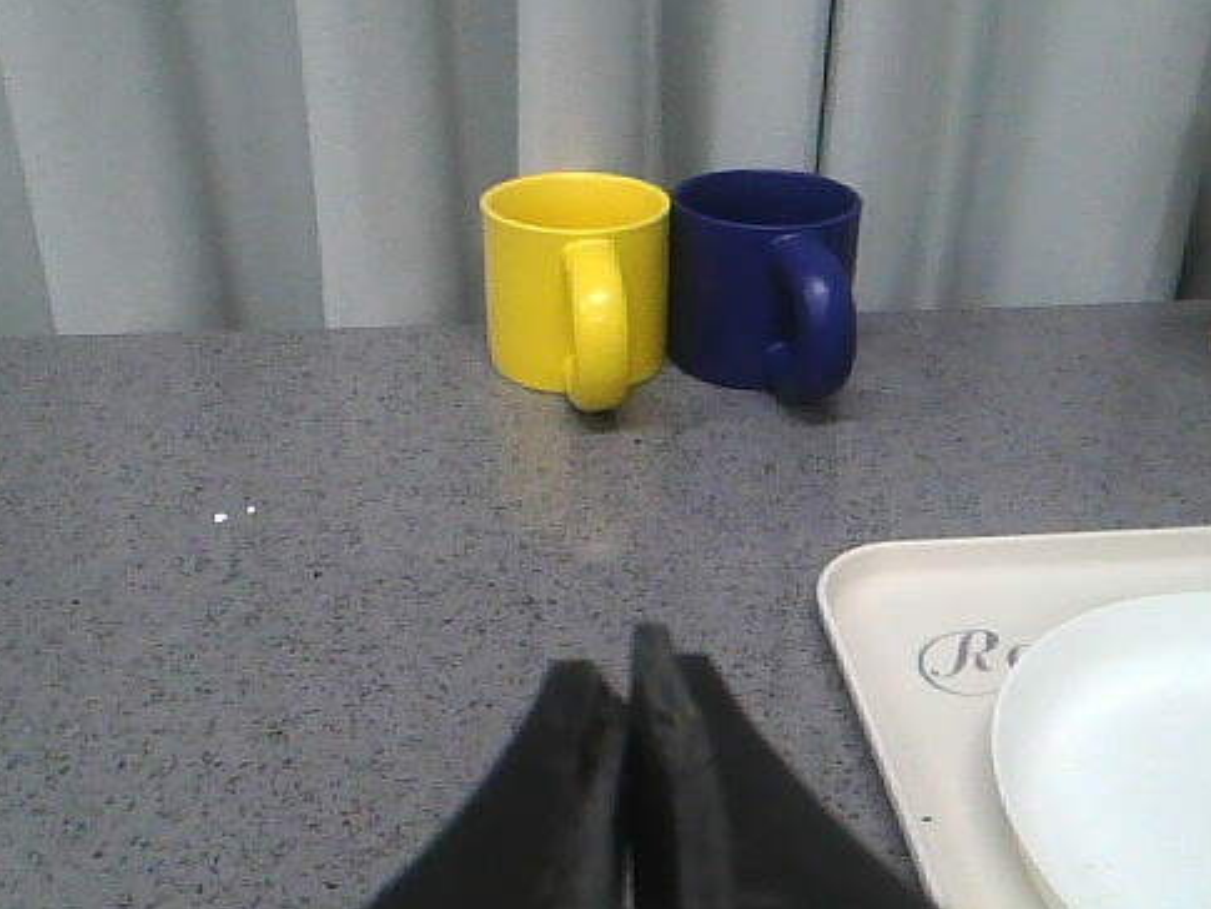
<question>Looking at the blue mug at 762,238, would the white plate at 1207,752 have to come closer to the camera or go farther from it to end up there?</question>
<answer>farther</answer>
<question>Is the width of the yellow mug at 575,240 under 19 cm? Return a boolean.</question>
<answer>True</answer>
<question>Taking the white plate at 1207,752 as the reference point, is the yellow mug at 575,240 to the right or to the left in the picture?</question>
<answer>left</answer>
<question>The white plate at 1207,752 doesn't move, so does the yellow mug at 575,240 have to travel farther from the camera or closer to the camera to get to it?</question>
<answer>closer</answer>
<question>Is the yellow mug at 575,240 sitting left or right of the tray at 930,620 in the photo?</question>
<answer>left</answer>
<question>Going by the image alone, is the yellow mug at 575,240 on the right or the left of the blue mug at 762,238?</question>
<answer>left</answer>
